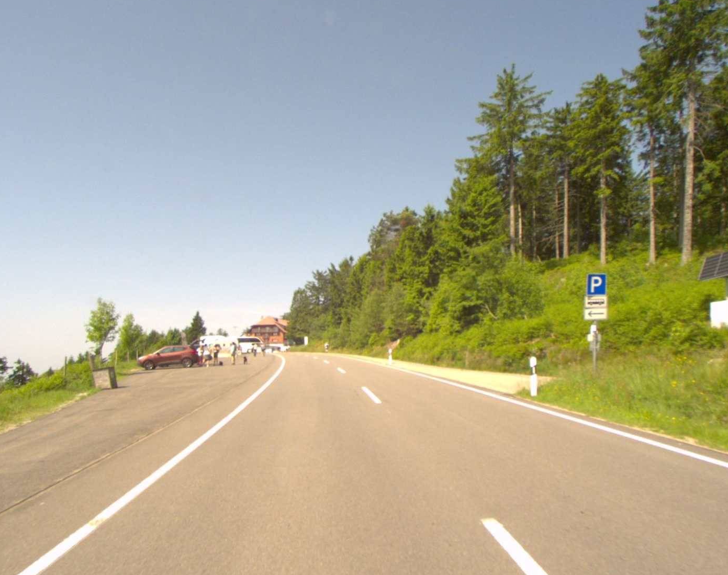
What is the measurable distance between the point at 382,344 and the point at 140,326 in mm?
26762

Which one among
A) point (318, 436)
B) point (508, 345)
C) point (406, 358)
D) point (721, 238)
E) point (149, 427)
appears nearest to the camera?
point (318, 436)

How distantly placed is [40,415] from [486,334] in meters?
23.6

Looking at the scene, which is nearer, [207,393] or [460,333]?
[207,393]

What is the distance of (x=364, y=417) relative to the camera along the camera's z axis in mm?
10213

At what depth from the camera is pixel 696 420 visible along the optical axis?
32.0ft

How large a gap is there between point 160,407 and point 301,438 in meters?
6.67

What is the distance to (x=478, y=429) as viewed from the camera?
29.3ft

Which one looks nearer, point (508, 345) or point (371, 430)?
point (371, 430)

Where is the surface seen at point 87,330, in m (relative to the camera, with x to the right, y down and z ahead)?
(-16.87, 2.60, 27.84)

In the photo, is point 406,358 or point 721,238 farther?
point 721,238

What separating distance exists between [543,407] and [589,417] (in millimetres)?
1631

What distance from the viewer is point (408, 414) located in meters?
10.7

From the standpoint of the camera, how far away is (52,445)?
8.10m

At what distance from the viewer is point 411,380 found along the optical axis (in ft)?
66.1

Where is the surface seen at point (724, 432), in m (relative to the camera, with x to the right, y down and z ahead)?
(6.66, 2.72, 9.04)

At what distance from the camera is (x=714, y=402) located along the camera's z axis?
10.0 meters

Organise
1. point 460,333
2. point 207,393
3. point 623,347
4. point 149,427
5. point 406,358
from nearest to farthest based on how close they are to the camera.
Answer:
point 149,427 → point 207,393 → point 623,347 → point 460,333 → point 406,358

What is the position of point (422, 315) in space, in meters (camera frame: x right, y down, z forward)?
(5.55, 2.86, 47.25)

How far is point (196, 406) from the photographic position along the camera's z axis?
12.6 m

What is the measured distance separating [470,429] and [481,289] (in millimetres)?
27540

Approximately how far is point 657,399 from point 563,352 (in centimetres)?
1272

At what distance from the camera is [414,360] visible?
3769cm
